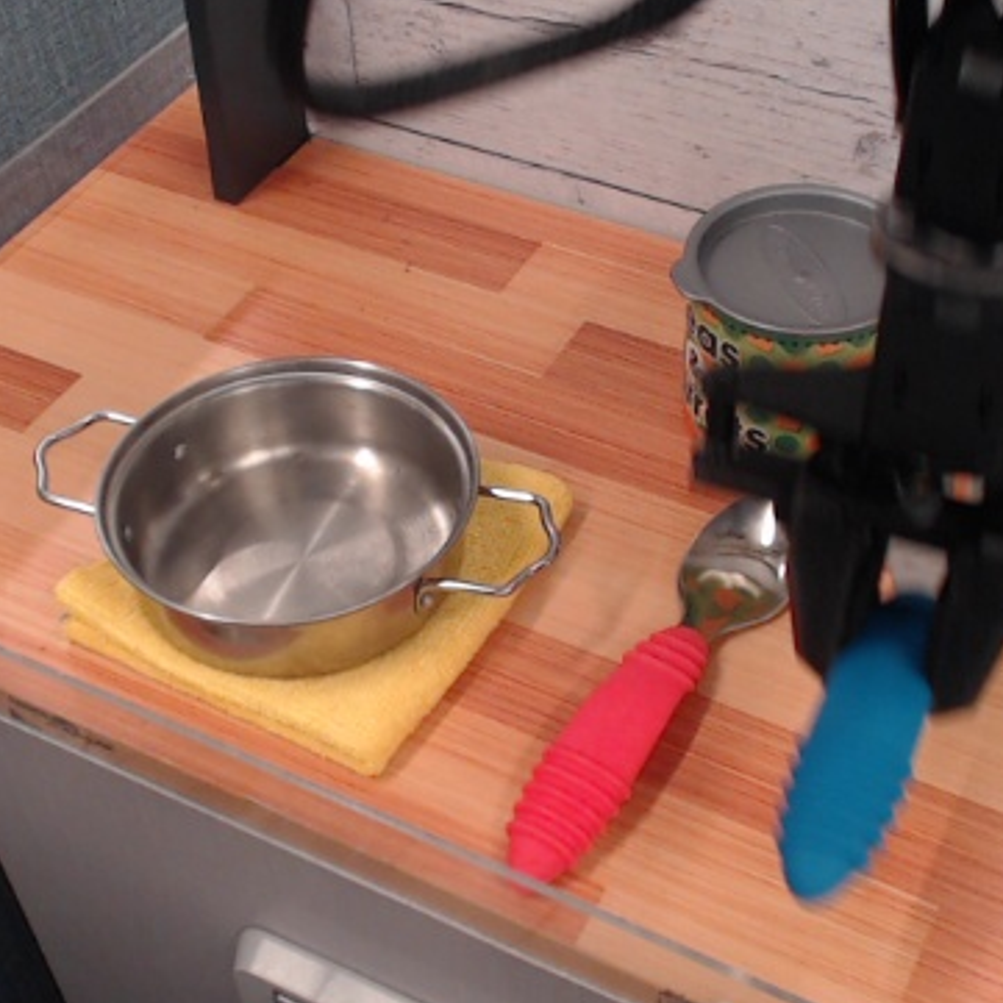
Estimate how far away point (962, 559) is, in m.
0.339
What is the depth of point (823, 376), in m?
0.350
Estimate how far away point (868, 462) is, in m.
0.357
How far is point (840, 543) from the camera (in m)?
0.346
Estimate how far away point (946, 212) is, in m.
0.301
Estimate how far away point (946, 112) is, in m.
0.292
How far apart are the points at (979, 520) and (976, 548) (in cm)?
0.9
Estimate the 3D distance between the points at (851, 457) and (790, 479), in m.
0.015
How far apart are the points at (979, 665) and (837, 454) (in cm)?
5.3
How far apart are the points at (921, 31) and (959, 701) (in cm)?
14.0
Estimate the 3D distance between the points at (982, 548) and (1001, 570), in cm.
0.6
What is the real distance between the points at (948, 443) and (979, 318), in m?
0.028
